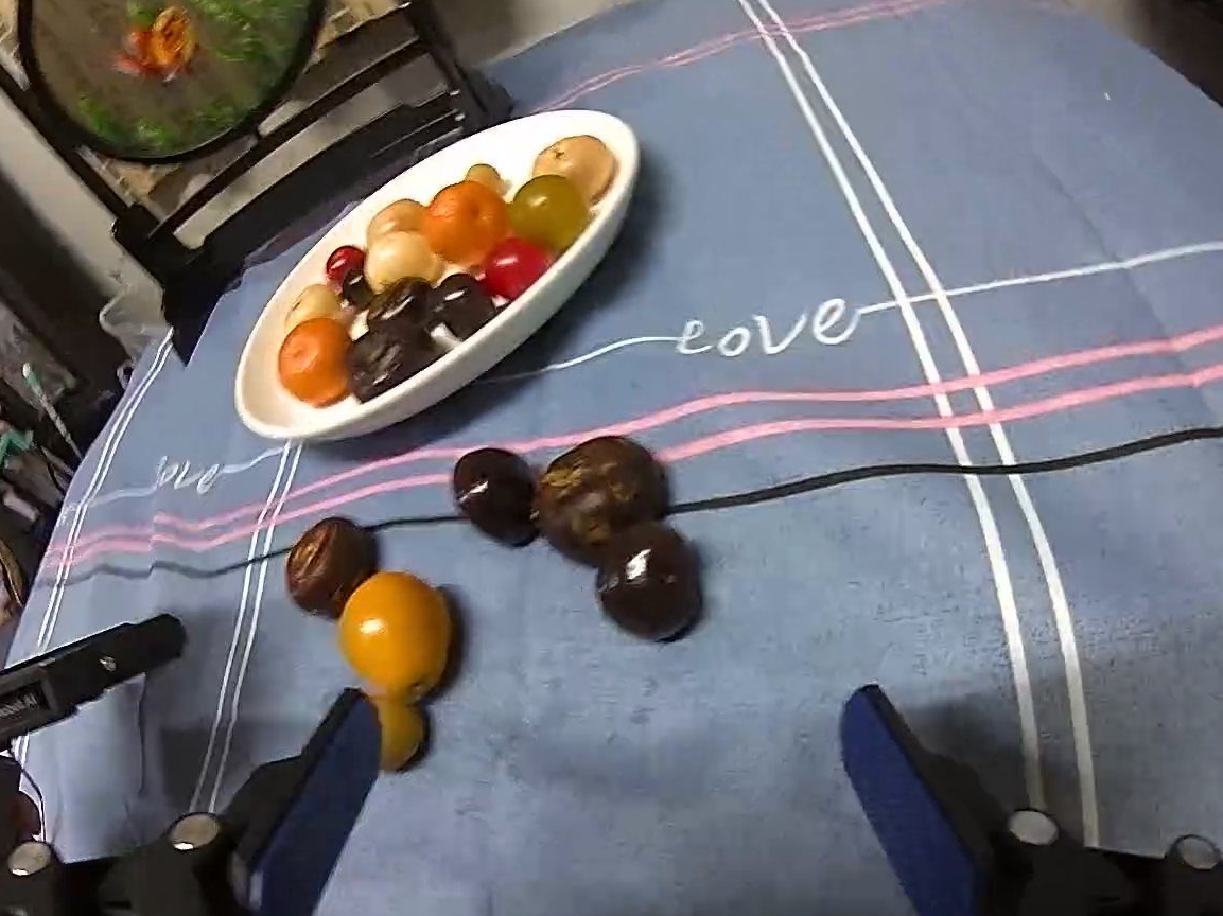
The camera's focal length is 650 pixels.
Does the dark purple fruit at pixel (650, 571) have a width larger than 6 cm? Reply YES or NO. NO
Depth reading at the tan round fruit at pixel (584, 160) in cm? Leave out the unit. 29.1
The dark purple fruit at pixel (650, 571) and the orange fruit at pixel (467, 217): which one is nearer to the camera? dark purple fruit
